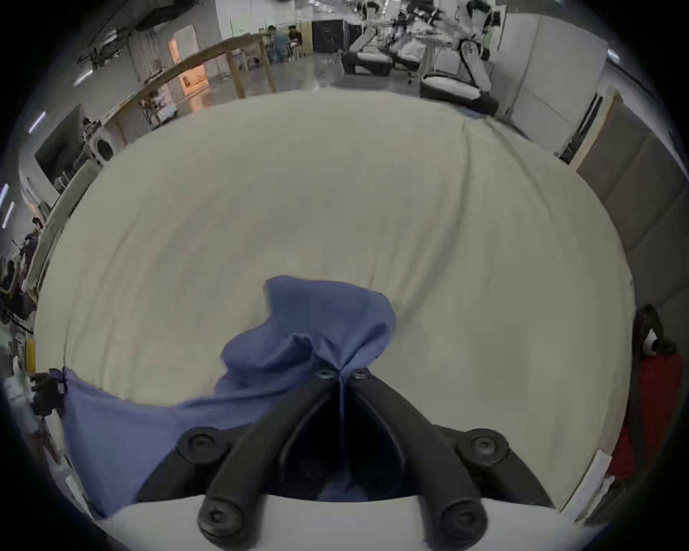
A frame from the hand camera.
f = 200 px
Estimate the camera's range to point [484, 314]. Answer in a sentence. It's about 13.9 cm away.
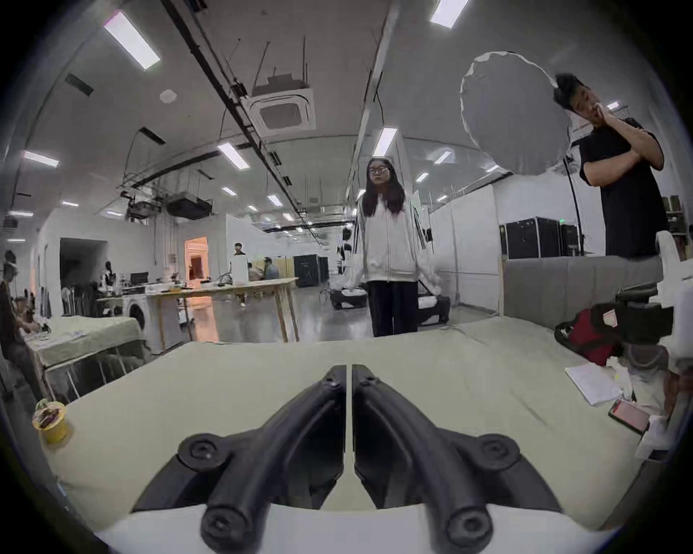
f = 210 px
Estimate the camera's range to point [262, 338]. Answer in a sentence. It's about 265.1 cm away.
